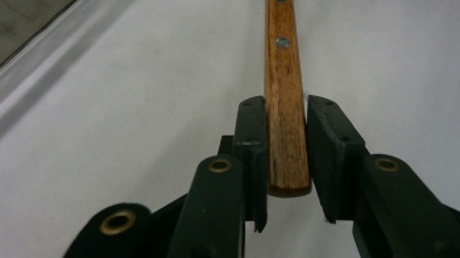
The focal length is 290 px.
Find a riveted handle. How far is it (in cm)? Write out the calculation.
Position in the image: (284, 88)
Opposite edges: (265, 69), (299, 68)
Apparent size = √((299 - 265)² + (69 - 68)²) = 34 px
Physical size ≈ 1.2 cm
Distance = focal length × physical size / apparent size = 290 × 1.2 / 34 = 10.2 cm
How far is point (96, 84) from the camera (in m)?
0.14
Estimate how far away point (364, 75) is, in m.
0.15
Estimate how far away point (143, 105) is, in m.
0.14
